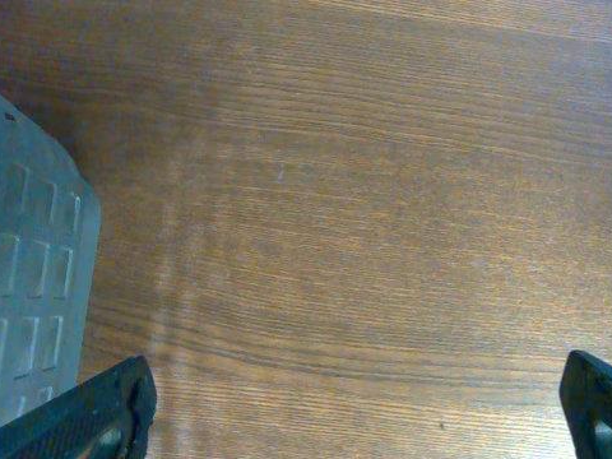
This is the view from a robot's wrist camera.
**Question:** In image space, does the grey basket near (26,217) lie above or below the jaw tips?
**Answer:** The grey basket near (26,217) appears above the jaw tips in the image.

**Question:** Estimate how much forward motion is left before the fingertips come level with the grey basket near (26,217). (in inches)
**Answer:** The axial distance from the jaws to the grey basket near (26,217) is 4.4 in.

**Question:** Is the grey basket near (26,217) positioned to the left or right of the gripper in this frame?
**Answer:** To grasp the grey basket near (26,217), the jaws have to slide left.

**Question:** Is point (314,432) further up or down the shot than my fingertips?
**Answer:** Point (314,432) is further down in the shot.

